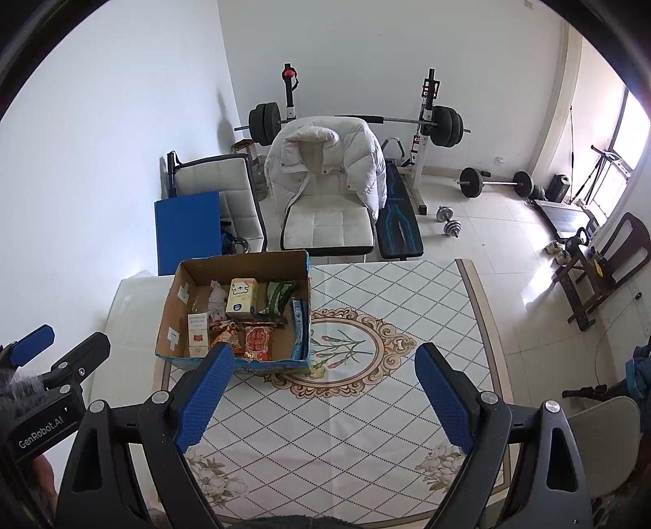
what is distance of the surface at (343, 475) to the camera
No need to be exact.
=> 15 inches
Which one is closer to the lens, the surface at (344, 162) or the surface at (224, 372), in this image?
=> the surface at (224, 372)
Find the depth of the surface at (163, 154). No need to be exact.
=> 34 inches
distance camera the surface at (335, 274)
No need to be exact.
=> 26 inches
Is the surface at (318, 143) nearer to the camera than the surface at (181, 206), or the other way round?
=> the surface at (181, 206)
Not the pixel distance, the real one: how far is the surface at (163, 154) from the surface at (344, 162)? No need to be exact.
=> 34 inches
